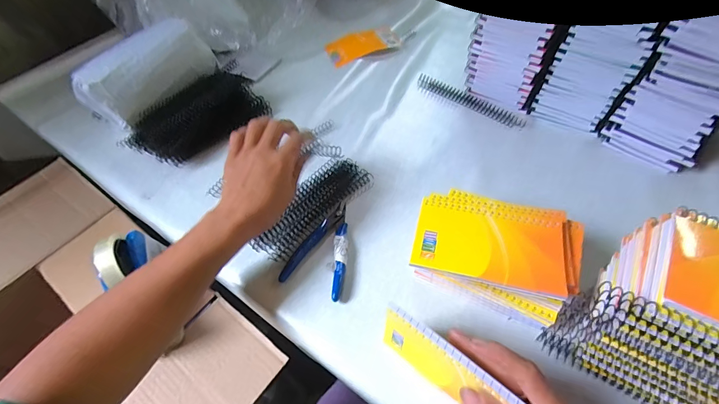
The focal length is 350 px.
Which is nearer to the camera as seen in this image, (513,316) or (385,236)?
(513,316)

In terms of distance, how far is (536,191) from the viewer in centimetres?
45.0

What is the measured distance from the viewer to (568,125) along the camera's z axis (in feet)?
1.656

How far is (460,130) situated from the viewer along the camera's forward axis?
520 mm

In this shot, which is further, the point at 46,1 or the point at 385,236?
the point at 46,1

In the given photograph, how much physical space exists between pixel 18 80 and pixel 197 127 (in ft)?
1.526

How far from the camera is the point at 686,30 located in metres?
0.355

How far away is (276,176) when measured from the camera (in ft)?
1.157

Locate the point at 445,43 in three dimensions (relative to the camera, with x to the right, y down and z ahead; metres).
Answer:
(0.160, -0.295, 0.658)

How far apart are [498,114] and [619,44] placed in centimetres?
16.4

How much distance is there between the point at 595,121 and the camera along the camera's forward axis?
1.563ft

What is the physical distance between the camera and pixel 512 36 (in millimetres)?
448

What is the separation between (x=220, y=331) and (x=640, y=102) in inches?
24.11

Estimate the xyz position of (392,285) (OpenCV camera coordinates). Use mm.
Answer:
(36, 90, 380)

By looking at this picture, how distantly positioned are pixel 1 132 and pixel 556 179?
1060 millimetres

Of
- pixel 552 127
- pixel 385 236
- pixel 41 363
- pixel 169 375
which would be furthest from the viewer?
pixel 552 127

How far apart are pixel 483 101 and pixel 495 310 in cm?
32.9

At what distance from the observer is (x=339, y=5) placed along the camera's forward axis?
2.487ft

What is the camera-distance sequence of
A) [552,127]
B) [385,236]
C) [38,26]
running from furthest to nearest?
[38,26] > [552,127] > [385,236]

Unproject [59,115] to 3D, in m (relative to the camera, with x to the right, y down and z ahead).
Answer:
(-0.495, -0.143, 0.584)

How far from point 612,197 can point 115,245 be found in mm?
621

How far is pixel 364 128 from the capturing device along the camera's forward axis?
532mm
